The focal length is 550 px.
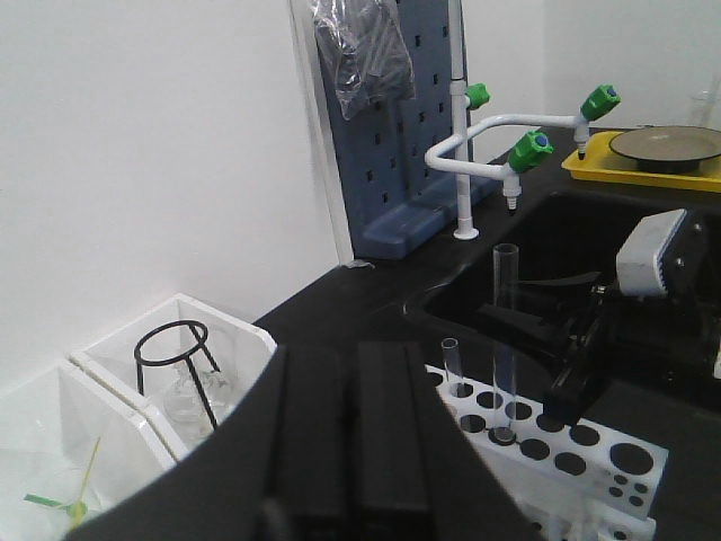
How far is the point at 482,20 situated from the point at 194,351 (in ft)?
3.19

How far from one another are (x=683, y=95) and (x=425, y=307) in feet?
2.98

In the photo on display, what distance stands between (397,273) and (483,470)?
88.7cm

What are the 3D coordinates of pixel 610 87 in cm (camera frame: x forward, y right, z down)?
(88.1, 41.2, -24.8)

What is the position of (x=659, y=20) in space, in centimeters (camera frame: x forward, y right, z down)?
(126.9, 70.7, -50.8)

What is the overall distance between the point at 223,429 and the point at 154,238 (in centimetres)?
67.8

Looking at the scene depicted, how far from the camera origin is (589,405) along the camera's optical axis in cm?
39.1

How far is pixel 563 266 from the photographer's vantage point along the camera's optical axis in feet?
3.82

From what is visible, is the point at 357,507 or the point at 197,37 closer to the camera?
the point at 357,507

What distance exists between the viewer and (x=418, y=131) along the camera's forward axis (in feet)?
3.50

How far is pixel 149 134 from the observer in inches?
27.22

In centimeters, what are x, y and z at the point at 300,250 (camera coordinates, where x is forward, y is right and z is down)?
(92.7, -8.0, 1.0)

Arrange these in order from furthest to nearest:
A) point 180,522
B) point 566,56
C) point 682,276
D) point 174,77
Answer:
point 566,56
point 174,77
point 682,276
point 180,522

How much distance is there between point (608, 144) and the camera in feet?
3.99

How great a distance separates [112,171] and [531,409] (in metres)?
0.53

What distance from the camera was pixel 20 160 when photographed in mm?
588

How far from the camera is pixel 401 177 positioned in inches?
41.52

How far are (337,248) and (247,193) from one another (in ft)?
0.75

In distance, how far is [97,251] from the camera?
669mm

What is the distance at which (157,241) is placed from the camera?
72.6cm

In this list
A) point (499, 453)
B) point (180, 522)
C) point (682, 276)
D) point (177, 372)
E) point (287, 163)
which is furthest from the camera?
point (287, 163)

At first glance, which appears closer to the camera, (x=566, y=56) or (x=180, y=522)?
(x=180, y=522)

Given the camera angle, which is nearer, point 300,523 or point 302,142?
point 300,523
